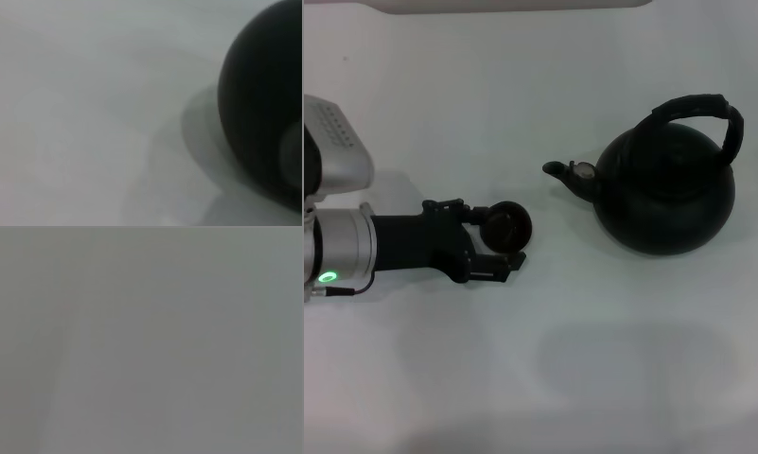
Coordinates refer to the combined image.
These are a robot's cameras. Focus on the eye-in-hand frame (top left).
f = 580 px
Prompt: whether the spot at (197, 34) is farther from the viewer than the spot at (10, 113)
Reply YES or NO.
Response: YES

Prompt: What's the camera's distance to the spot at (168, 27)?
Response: 0.436 m

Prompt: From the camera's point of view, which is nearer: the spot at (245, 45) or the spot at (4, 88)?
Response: the spot at (245, 45)

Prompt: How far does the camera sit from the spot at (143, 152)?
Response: 0.307 m

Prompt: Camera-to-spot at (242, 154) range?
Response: 0.285 m

